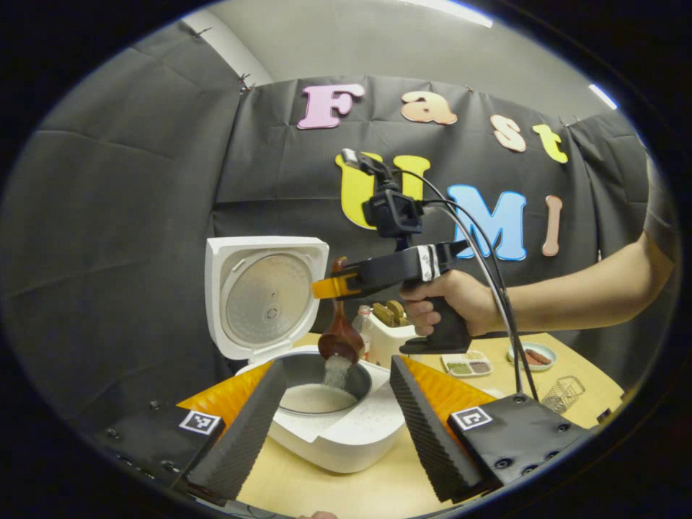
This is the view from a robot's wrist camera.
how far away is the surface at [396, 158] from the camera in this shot 80 centimeters
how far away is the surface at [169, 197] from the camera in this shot 58 centimeters
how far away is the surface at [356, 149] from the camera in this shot 81 centimeters
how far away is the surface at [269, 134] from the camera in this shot 82 centimeters
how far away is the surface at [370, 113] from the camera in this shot 80 centimeters
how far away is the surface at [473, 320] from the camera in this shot 22 centimeters
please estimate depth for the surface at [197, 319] 71 centimeters
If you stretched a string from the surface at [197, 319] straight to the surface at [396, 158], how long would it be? 104 centimeters
